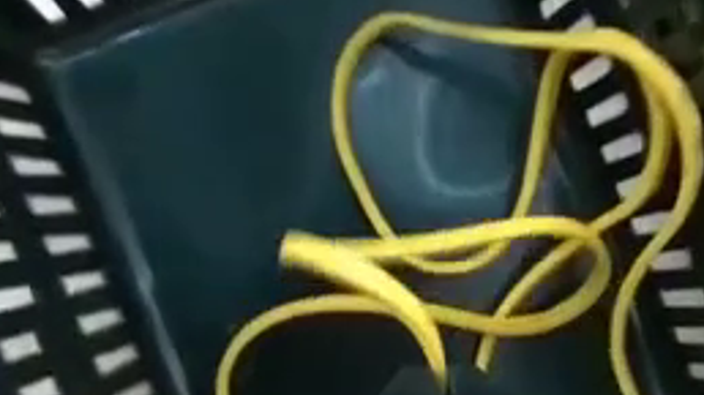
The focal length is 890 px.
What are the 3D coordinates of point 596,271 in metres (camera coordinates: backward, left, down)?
(-0.159, -0.044, 0.013)

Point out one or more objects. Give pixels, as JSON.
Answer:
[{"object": "yellow rubber band", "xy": [459, 216]}]

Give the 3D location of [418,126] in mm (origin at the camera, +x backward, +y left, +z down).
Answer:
(-164, -12, -13)

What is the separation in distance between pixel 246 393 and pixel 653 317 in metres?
0.075

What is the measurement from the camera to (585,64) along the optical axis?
0.510 feet

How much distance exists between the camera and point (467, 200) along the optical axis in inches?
6.42

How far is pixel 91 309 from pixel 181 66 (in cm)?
4.7

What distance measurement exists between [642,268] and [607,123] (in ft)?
0.083

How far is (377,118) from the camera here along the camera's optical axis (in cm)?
16.4

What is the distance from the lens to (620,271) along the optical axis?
160 mm

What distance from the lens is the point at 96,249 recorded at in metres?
0.158

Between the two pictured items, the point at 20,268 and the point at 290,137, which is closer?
the point at 20,268

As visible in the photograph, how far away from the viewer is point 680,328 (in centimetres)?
15.5

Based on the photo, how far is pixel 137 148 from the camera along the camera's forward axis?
16.4 centimetres

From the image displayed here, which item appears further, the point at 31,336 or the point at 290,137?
the point at 290,137

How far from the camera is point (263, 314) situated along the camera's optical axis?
163 mm
